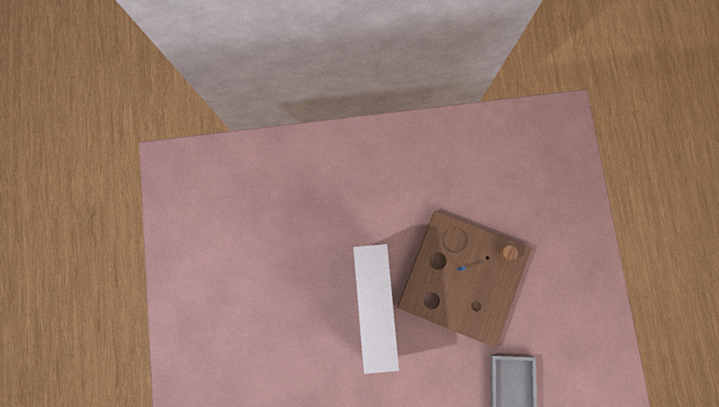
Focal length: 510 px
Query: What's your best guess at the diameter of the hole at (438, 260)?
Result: roughly 26 millimetres
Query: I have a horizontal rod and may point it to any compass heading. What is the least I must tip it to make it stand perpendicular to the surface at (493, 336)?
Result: roughly 90 degrees
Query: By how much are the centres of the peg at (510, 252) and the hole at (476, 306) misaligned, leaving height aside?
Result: roughly 89 millimetres
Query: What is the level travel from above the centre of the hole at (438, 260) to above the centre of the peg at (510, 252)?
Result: roughly 101 millimetres
